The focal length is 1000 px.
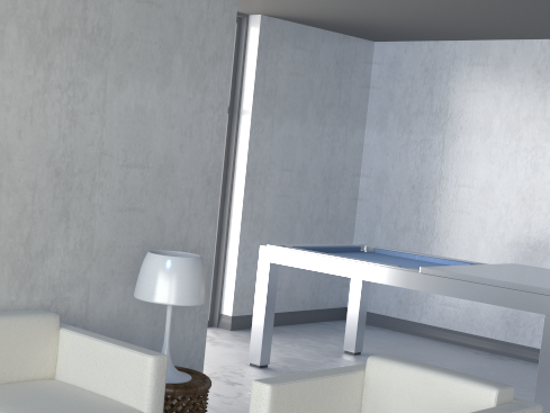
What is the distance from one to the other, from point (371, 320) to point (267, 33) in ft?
9.03

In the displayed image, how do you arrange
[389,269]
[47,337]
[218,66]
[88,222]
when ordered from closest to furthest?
[47,337]
[88,222]
[218,66]
[389,269]

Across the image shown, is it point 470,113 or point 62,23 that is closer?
point 62,23

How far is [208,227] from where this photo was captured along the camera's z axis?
5.26 metres

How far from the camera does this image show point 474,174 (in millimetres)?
8398

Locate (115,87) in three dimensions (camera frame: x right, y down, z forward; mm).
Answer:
(-753, -563, 4672)

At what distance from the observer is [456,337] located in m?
8.45

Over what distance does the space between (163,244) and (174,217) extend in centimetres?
15

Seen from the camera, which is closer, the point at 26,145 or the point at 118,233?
the point at 26,145

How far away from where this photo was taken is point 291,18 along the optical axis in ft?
26.1

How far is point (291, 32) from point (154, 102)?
11.4 ft

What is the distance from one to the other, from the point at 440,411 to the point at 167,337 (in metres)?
1.38

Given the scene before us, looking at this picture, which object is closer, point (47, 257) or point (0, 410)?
point (0, 410)

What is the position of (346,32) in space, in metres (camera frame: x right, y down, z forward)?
(0.59, -1.46, 8.51)

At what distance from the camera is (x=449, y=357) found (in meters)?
7.85

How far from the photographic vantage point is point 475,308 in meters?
8.35

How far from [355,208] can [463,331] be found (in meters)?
1.48

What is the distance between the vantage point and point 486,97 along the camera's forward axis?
329 inches

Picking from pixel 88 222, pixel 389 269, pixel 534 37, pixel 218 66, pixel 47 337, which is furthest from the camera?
pixel 534 37

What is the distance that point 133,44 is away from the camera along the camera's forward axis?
15.5ft

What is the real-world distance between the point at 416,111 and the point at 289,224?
1.49 m

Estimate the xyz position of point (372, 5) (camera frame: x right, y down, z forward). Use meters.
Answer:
(0.66, -1.37, 6.97)

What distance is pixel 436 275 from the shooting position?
19.2 feet
